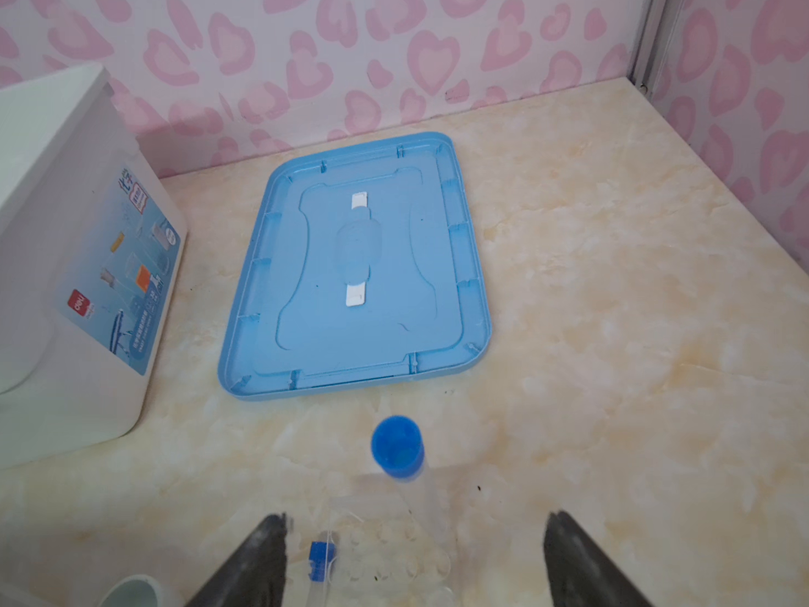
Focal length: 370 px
Query: To drag the printed chemistry label at <122, 266> away from the centre of the photo, which way should it be pulled, left or right?
Result: Left
Query: If this photo were rotated a quarter turn clockwise, which part would the printed chemistry label at <122, 266> end up in, bottom or top?
Result: Top
